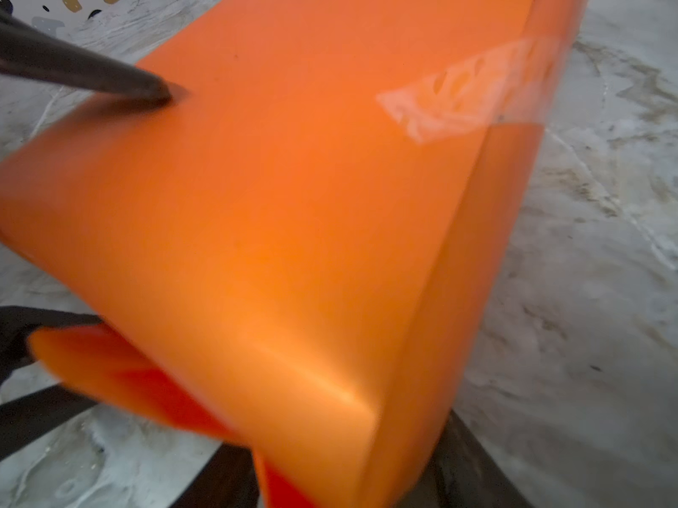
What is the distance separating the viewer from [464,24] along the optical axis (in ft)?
0.227

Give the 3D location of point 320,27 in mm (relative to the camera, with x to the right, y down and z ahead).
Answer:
(-6, -66, 88)

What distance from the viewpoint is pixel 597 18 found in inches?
7.19

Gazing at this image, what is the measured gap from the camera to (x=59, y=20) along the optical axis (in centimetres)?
47.8

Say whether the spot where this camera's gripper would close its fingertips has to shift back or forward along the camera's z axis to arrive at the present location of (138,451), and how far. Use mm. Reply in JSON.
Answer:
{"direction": "forward", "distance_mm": 21}

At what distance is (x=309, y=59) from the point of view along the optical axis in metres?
0.080

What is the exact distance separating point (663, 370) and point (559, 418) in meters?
0.037

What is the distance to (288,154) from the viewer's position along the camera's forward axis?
6.5cm

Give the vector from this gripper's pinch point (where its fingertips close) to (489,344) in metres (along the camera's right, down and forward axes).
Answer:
(0.052, -0.018, 0.009)

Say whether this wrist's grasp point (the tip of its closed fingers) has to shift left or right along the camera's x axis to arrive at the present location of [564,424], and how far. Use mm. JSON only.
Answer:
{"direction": "right", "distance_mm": 68}

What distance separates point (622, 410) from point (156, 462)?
0.164 m

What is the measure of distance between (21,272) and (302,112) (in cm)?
22.8

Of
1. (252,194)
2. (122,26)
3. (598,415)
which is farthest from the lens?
(122,26)

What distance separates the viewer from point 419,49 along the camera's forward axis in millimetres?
68

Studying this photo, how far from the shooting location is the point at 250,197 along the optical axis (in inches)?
2.44

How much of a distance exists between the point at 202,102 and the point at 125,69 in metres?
0.030

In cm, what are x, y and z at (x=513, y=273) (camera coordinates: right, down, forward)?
(7.2, 0.7, 11.5)

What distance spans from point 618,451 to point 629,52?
0.205 meters

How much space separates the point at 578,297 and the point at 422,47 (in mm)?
101

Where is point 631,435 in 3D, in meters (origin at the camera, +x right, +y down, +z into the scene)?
(0.089, 0.051, 0.083)

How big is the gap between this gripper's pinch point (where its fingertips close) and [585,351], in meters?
0.084

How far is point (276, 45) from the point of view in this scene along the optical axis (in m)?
0.090

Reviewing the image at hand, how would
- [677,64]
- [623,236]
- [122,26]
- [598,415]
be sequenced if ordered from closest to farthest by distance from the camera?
[598,415] → [623,236] → [677,64] → [122,26]

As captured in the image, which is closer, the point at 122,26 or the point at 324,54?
the point at 324,54

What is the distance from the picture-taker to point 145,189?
0.072m

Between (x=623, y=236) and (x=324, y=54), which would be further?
(x=623, y=236)

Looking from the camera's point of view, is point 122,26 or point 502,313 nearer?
point 502,313
